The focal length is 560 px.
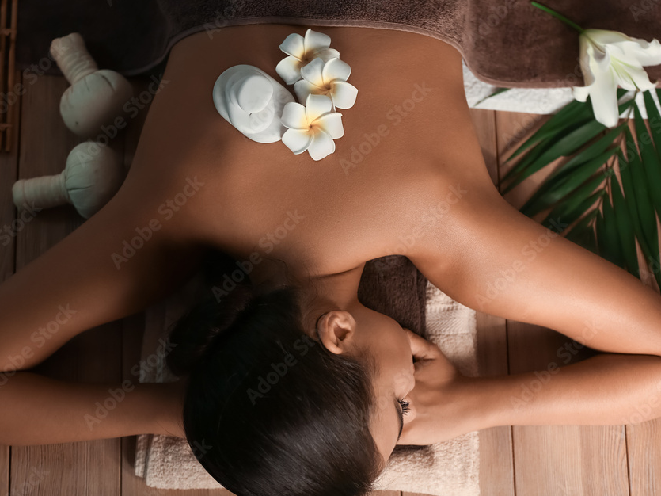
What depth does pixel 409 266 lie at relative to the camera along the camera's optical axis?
3.71 feet

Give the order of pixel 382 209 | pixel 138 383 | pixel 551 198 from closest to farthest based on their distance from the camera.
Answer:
pixel 382 209, pixel 138 383, pixel 551 198

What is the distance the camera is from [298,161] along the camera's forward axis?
2.75 feet

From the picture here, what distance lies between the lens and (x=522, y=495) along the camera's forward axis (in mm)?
1144

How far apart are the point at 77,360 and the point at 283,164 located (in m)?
0.61

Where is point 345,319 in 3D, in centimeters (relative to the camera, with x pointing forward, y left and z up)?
(79, -2, -10)

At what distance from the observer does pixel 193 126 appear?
87 centimetres

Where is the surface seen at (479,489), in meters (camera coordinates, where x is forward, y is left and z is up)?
(1.13, -0.30, -0.49)

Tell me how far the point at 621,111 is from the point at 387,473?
0.88 meters

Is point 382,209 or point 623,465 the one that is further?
point 623,465

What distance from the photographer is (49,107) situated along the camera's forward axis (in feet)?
3.86

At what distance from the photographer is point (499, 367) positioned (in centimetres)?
117

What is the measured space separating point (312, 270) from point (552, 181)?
642mm

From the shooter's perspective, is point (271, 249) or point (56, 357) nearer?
point (271, 249)

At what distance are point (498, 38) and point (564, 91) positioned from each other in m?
0.19

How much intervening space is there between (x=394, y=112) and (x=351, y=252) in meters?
0.22

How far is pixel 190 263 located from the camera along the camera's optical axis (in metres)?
0.98

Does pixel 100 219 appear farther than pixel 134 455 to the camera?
No

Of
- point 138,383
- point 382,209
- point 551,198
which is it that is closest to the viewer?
point 382,209

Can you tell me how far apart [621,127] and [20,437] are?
1309mm

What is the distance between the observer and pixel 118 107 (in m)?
1.11

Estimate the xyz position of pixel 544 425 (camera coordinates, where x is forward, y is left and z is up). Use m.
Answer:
(1.16, -0.44, -0.37)

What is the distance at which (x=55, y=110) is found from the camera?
1.18 meters
